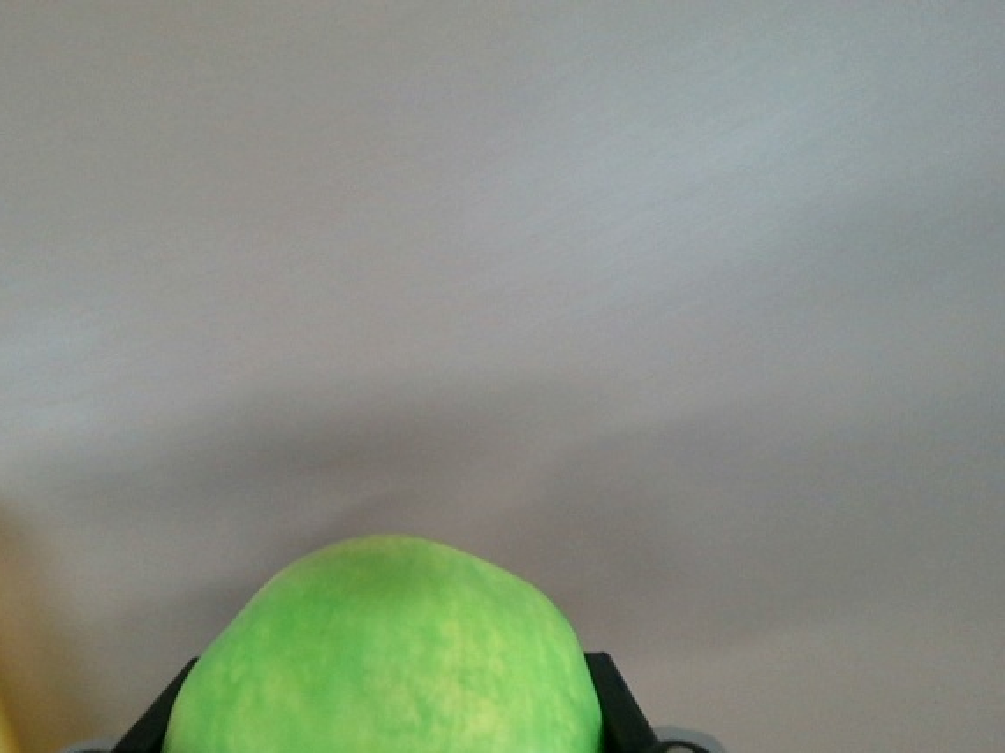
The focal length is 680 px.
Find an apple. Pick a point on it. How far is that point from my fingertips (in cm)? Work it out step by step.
Where the fingertips would meet: pixel (401, 672), depth ≈ 16.4 cm
Apple: pixel (396, 694), depth ≈ 10.1 cm
Ahead = object depth - fingertip depth = 10.1 - 16.4 = -6.3 cm
Right of the fingertips ≈ 0.3 cm
Down from the fingertips ≈ -2.0 cm
Straight-line distance = √(ahead² + right² + down²) = √((-6.3)² + 0.3² + (-2.0)²) = 6.6 cm
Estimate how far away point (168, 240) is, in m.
0.211
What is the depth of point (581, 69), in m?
0.196
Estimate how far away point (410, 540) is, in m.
0.135
